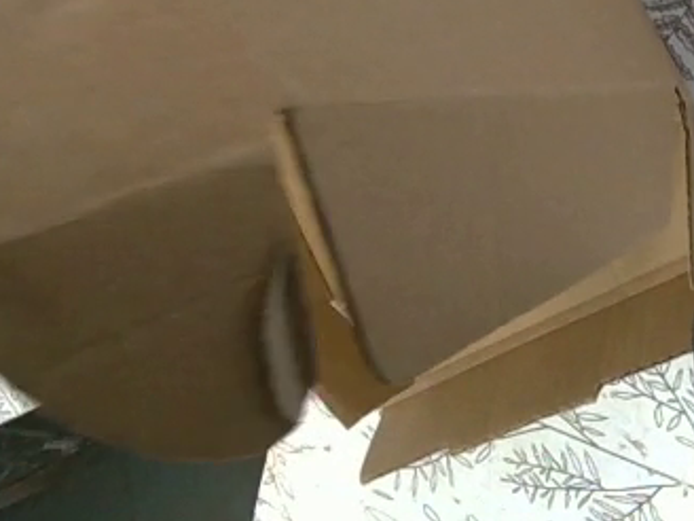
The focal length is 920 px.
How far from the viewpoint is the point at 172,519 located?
106 millimetres

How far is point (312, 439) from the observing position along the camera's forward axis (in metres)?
0.314

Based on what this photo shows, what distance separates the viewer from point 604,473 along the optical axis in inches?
9.69

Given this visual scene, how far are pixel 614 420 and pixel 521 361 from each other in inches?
1.24

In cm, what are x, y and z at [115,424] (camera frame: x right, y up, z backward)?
(-1.9, -1.3, -8.0)

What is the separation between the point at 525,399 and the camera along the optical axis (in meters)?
0.233

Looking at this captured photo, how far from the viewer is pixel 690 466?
22.9 centimetres

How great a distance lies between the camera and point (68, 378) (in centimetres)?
7.6

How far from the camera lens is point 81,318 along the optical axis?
7.4 cm

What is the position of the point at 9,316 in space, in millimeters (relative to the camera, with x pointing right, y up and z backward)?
(-24, -4, -70)

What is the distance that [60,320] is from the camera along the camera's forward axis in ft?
0.239

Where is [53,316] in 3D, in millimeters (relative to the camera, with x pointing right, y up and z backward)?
(-21, -4, -72)

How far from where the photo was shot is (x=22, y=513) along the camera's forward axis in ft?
0.245
